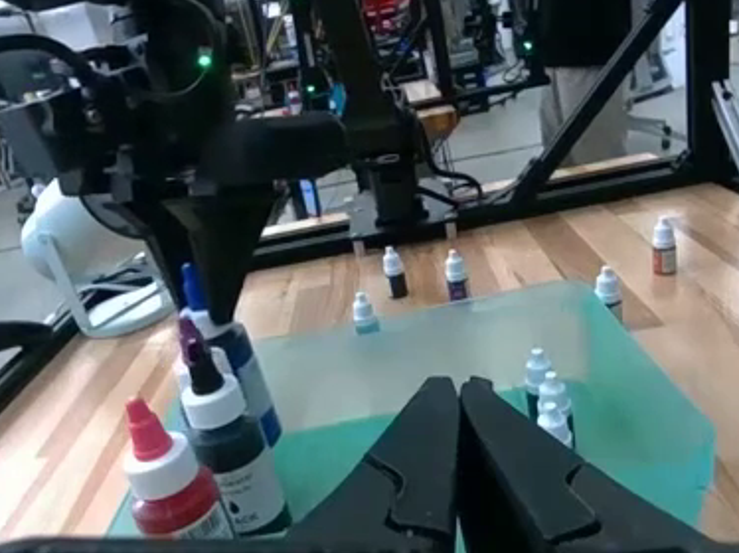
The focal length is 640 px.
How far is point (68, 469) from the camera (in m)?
0.455
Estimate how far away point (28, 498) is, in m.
0.427
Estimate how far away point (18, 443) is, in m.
0.500
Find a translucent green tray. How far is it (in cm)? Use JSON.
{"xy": [346, 376], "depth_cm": 43.7}
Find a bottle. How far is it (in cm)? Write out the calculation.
Position in the image: (178, 512)
Endpoints: (131, 487), (197, 462)
Apparent size = √((197 − 131)² + (487 − 462)²) = 71 px
Physical size ≈ 2.6 cm
Distance from the camera = focal length × physical size / apparent size = 640 × 2.6 / 71 = 23.4 cm
